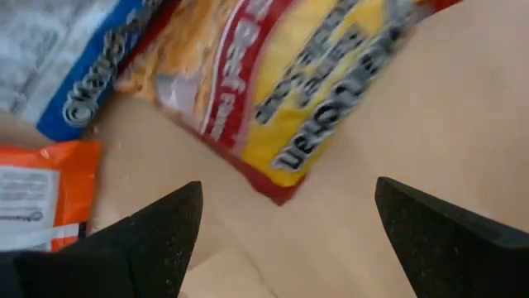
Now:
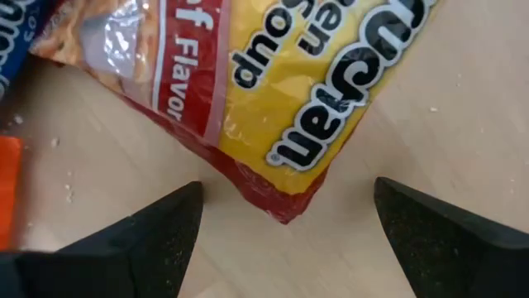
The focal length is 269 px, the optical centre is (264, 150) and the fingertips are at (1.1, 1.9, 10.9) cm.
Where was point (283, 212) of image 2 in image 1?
[279, 198]
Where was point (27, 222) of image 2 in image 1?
[97, 199]
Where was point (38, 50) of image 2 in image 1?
[121, 88]
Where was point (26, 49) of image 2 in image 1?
[112, 86]
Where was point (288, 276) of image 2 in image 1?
[281, 242]
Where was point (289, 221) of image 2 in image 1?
[283, 204]
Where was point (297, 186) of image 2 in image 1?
[288, 182]
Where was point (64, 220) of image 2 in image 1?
[123, 199]
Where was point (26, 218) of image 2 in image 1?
[97, 197]
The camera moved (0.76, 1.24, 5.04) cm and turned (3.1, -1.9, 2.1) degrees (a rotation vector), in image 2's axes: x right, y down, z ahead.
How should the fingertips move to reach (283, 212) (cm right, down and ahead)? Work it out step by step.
In image 1: (279, 198)
Lens distortion: small
With the camera's turn undone = (279, 198) rotated by (-3.1, 1.9, -2.1) degrees = (290, 213)
Parallax in x = 290 - 283 = 7 px, too small to triangulate
Depth ≈ 10.7 cm
Right of the camera = (x - centre x) * depth / focal length = (283 - 264) * 10.7 / 269 = 0.8 cm
Down from the camera = (y - centre y) * depth / focal length = (212 - 150) * 10.7 / 269 = 2.5 cm
Offset = (right, down, depth) - fingertips = (0.8, 2.5, 10.7) - (1.1, 1.9, 10.9) = (-0.3, 0.6, -0.2) cm
Would the fingertips close on that exact spot? yes
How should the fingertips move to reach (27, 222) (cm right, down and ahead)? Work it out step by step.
In image 1: (97, 199)
Lens distortion: small
With the camera's turn undone = (97, 199) rotated by (-3.1, 1.9, -2.1) degrees = (109, 219)
Parallax in x = 109 - 27 = 82 px
Pixels from centre = 109 - 264 = -155 px
Depth = (focal length * move right - pixels from centre * move ahead) / parallax = (269 * 0.76 - (-155) * 5.04) / 82 = (204.44 - (-781.2)) / 82 = 985.64 / 82 = 12.0 cm
Right of the camera ≈ -10.7 cm
Down from the camera ≈ 3.3 cm
Offset = (right, down, depth) - fingertips = (-10.7, 3.3, 12.0) - (1.1, 1.9, 10.9) = (-11.8, 1.4, 1.1) cm
Would the fingertips close on that exact spot? no
